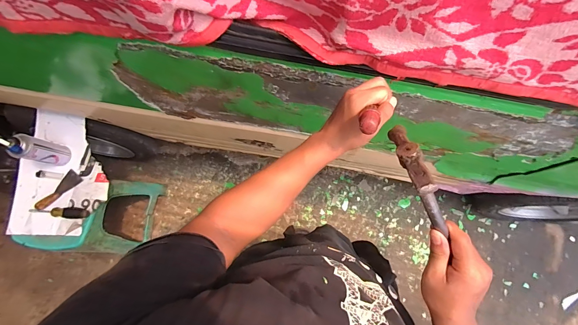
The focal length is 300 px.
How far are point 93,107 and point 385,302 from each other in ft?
3.241

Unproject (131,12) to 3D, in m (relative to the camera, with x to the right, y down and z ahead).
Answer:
(-0.209, -0.200, 0.398)

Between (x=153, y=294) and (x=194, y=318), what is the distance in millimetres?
71

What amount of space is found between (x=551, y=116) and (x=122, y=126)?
3.762 ft

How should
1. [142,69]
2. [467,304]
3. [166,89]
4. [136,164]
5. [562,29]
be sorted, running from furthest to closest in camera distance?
[136,164] > [166,89] > [142,69] > [562,29] > [467,304]

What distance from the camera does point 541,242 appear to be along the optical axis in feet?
4.704

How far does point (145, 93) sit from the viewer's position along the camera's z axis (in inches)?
27.72

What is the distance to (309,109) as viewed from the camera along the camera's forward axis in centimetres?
67.2

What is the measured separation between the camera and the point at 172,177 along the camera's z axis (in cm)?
141.8

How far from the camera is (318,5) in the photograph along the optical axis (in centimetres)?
43.6

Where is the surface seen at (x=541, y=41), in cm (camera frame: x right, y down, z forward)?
(34.6, -16.6, 41.0)

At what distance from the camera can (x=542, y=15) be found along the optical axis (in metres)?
0.376

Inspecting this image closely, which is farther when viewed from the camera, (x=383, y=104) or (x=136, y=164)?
(x=136, y=164)

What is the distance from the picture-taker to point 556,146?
65.0 cm

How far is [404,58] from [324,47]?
13.0 centimetres

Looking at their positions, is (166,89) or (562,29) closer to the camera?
(562,29)

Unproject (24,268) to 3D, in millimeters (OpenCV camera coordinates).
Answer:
(-1131, 453, 1284)

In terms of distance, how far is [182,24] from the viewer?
1.454ft

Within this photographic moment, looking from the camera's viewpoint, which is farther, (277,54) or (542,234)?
(542,234)

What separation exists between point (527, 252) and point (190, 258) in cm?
167.7

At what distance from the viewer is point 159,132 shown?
1.100 meters

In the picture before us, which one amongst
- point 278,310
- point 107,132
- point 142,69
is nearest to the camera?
point 278,310

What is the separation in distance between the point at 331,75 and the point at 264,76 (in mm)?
124
